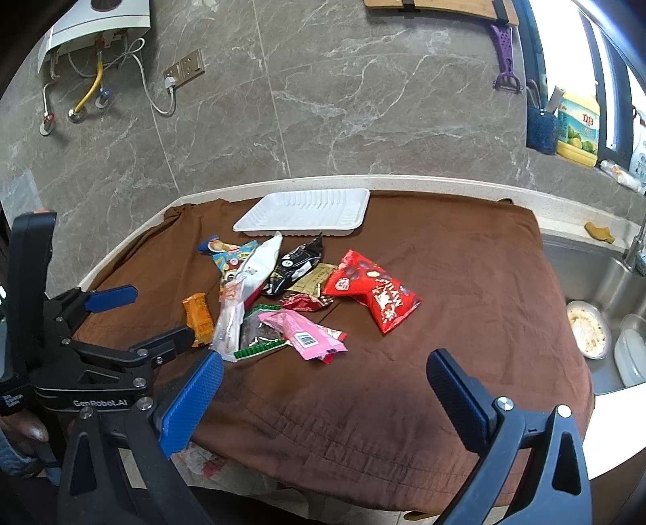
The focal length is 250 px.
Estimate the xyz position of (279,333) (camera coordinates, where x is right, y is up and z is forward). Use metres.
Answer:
(-0.053, -0.071, 0.279)

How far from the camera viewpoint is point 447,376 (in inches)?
3.23

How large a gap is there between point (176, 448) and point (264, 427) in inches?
7.14

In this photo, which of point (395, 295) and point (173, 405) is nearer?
point (173, 405)

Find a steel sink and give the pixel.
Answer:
[593, 291]

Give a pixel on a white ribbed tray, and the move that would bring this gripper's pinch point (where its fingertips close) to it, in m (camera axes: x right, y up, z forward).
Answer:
(303, 212), offset (-0.053, 0.183, 0.447)

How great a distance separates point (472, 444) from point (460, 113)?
58.9 centimetres

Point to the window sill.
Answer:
(571, 166)

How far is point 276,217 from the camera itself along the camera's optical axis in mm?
576

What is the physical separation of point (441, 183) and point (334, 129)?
28.4 centimetres

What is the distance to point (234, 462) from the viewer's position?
6.92 inches

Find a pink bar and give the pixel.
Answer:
[305, 333]

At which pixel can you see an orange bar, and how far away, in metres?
(198, 317), 0.329 metres

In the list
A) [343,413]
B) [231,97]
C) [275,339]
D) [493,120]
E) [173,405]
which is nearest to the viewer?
[173,405]

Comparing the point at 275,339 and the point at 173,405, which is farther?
the point at 275,339

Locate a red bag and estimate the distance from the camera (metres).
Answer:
(371, 289), 0.288 metres

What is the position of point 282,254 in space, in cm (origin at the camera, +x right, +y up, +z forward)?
(-7.8, 3.4, 44.3)

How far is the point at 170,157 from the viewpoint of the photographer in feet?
2.21

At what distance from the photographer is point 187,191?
753mm

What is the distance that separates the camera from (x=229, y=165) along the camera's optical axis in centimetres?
65.0

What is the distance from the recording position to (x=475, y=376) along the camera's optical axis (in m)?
0.21

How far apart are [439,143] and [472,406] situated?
1.852 ft

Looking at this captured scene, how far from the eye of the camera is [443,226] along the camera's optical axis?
0.44 metres
